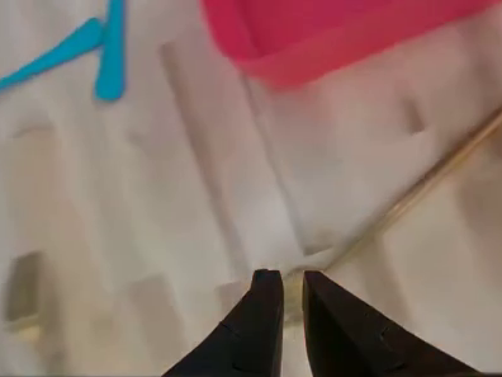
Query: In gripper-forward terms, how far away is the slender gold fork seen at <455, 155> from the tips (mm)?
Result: 125 millimeters
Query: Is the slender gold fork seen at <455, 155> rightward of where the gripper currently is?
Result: Yep
